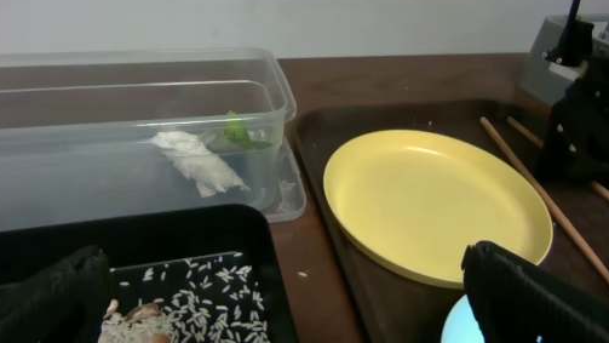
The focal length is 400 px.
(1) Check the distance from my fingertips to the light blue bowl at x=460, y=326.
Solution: Roughly 6.5 in.
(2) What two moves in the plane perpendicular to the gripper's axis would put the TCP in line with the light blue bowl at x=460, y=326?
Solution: 3.7 in to the right and 4.6 in down.
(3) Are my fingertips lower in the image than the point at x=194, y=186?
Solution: Yes.
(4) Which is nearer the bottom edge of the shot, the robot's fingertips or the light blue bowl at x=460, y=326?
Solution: The light blue bowl at x=460, y=326.
